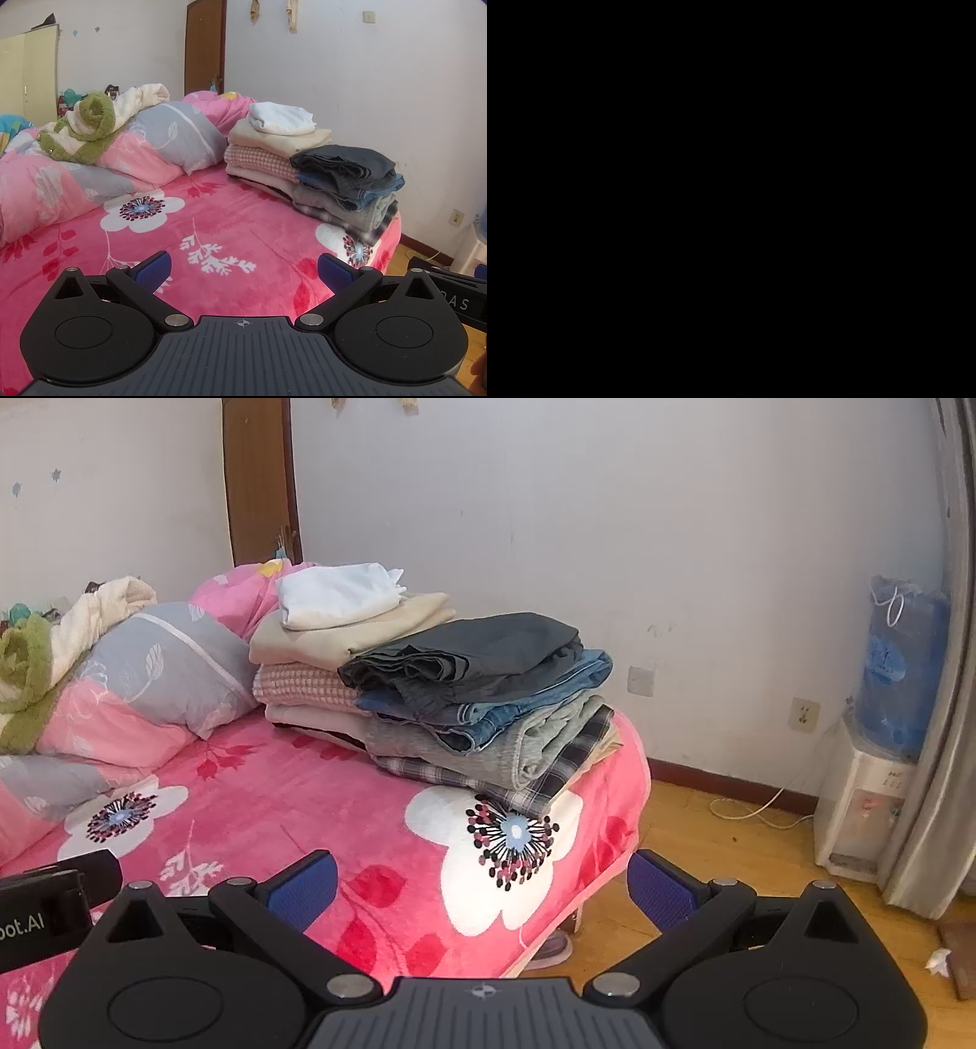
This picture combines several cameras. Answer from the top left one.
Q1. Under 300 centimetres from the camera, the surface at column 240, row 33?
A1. yes

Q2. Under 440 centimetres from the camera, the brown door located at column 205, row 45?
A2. yes

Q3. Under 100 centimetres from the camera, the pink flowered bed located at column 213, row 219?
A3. yes

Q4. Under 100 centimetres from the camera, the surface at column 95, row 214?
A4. yes

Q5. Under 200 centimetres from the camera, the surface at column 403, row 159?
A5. yes

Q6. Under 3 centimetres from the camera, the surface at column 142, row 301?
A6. no

